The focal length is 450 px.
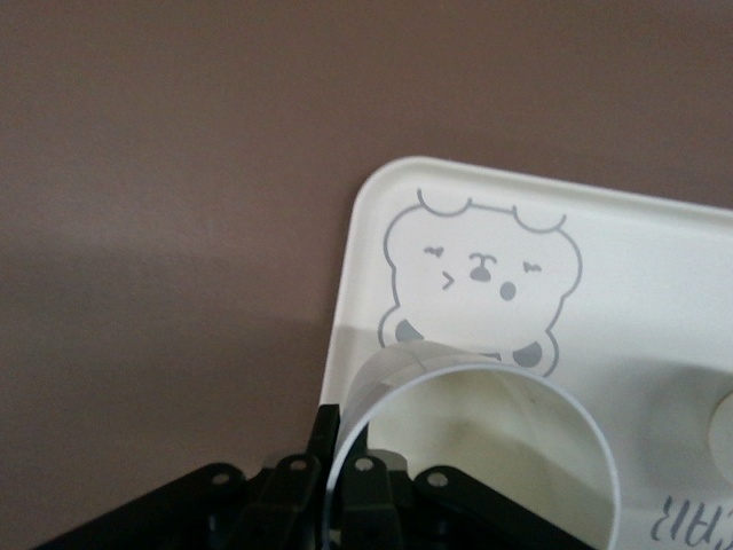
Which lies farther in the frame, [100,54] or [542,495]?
[100,54]

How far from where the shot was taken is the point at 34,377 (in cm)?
23.4

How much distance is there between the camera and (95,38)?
0.778ft

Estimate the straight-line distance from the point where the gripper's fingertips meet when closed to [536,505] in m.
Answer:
0.08

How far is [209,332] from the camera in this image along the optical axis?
23.4 centimetres

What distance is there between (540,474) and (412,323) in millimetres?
91

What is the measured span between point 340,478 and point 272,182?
16.1 centimetres

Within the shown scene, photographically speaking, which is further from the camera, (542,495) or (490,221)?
(490,221)

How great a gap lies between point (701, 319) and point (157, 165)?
29.8cm

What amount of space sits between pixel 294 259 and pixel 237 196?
45 millimetres

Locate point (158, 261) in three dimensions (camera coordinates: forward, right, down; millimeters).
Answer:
(234, -112, -10)

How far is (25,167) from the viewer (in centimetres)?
23.6

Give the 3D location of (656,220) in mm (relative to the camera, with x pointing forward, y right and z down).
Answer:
(229, 149, -31)

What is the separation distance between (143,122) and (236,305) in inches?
4.35

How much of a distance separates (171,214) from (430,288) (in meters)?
0.14

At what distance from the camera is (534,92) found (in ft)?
0.77

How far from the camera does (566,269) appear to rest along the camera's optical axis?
9.06 inches

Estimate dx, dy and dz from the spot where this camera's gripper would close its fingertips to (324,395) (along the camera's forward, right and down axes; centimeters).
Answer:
(5.8, -1.2, -0.4)

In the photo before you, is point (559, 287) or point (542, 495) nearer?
point (542, 495)

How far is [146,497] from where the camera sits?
106mm

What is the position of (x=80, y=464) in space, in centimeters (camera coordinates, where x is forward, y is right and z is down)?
(23.3, -15.3, 9.8)

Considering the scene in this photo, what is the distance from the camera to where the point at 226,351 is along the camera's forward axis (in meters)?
0.23

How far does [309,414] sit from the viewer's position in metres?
0.23

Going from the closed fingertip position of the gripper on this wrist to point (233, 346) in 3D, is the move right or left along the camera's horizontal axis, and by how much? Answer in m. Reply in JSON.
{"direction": "left", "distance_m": 0.062}

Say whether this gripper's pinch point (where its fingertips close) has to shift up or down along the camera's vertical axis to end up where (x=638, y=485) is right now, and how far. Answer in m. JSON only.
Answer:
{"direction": "down", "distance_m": 0.044}
